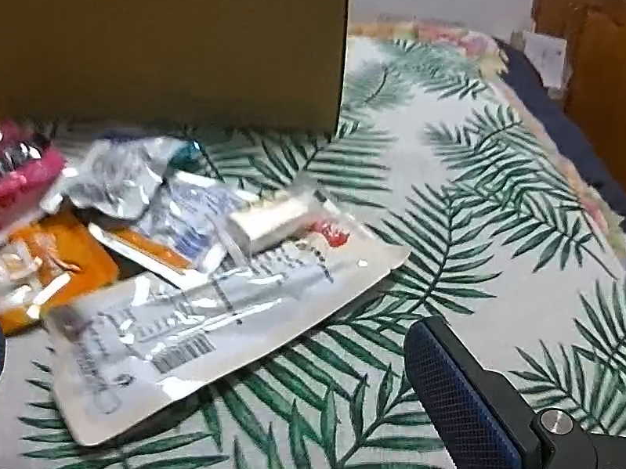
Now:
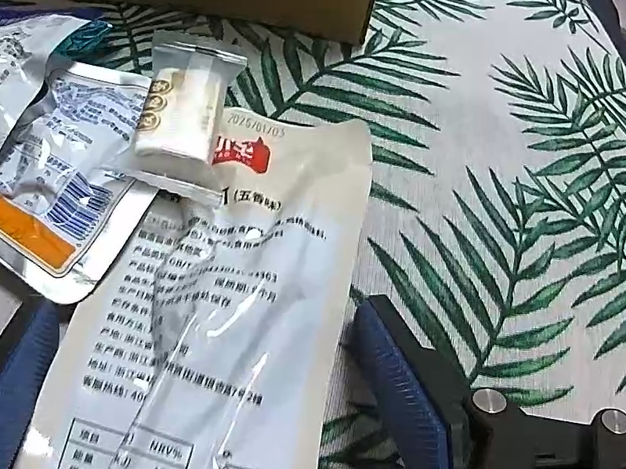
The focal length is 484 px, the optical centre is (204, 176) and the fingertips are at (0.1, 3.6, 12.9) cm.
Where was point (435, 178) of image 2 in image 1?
[393, 192]
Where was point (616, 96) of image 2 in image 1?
[507, 130]
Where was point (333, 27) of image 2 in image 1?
[318, 125]
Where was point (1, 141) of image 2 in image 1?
[142, 206]
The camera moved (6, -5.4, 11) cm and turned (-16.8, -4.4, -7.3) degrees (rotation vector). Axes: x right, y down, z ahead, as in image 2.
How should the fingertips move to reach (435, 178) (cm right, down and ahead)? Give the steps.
In image 1: (393, 192)
Lens distortion: significant, but it mostly cancels in the depth
With the camera's turn undone = (393, 192) rotated by (16.8, 4.4, 7.3) degrees = (449, 74)
Disparity in y = 74 - 178 = -104 px
Pixels from centre = 74 - 176 = -102 px
Depth = (focal length × move down - pixels from centre × move ahead) / disparity = (484 × (-5.4) - (-102) × 11) / (-104) = (-2613.6 - (-1122)) / (-104) = -1491.6 / (-104) = 14.3 cm
Right of the camera ≈ 7.4 cm
Down from the camera ≈ 0.1 cm
Offset = (right, down, depth) - fingertips = (7.4, 0.1, 14.3) - (0.1, 3.6, 12.9) = (7.3, -3.5, 1.4) cm
Between the fingers? no
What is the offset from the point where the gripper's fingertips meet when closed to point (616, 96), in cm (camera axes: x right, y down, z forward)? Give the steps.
In image 1: (507, 130)
Lens distortion: too large to triangulate
Depth by eye ≈ 18.4 cm
Right of the camera ≈ 21.9 cm
Down from the camera ≈ -4.2 cm
Offset = (right, down, depth) - fingertips = (21.9, -4.2, 18.4) - (0.1, 3.6, 12.9) = (21.8, -7.8, 5.5) cm
Between the fingers? no
